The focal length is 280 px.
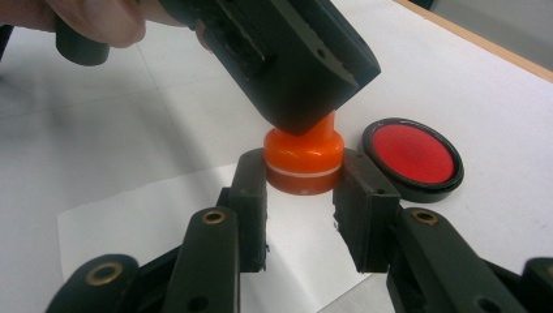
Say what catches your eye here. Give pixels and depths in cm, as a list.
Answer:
- orange stamp [304, 159]: 7.3 cm

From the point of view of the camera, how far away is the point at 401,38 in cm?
34.6

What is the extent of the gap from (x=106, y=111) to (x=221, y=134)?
3.33 inches

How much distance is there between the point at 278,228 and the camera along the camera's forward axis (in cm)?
15.5

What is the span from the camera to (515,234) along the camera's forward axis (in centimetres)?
17.0

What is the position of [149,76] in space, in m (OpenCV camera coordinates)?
(-0.105, -0.066, 0.234)

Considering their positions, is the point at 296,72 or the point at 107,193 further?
the point at 107,193

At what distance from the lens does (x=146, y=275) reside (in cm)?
6.1

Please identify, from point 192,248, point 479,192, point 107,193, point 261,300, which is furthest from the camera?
point 479,192

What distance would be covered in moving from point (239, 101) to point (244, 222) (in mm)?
169

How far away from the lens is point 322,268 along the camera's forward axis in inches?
5.62

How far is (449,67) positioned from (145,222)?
1.091ft

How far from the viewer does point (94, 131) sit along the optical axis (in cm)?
18.8

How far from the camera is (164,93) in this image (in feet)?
0.730

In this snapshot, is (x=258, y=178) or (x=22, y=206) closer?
(x=258, y=178)

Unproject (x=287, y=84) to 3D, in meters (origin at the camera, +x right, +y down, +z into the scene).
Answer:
(0.003, -0.017, 0.068)

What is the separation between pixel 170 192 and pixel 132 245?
0.035 m

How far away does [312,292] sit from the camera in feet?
0.440
